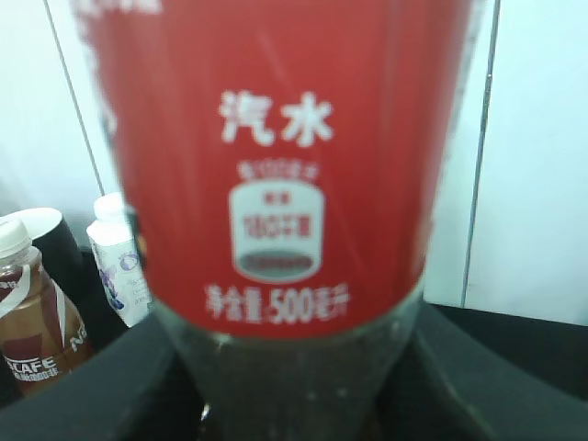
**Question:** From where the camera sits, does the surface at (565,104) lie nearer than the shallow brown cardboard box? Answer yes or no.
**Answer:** Not in view

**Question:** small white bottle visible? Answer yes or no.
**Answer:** Yes

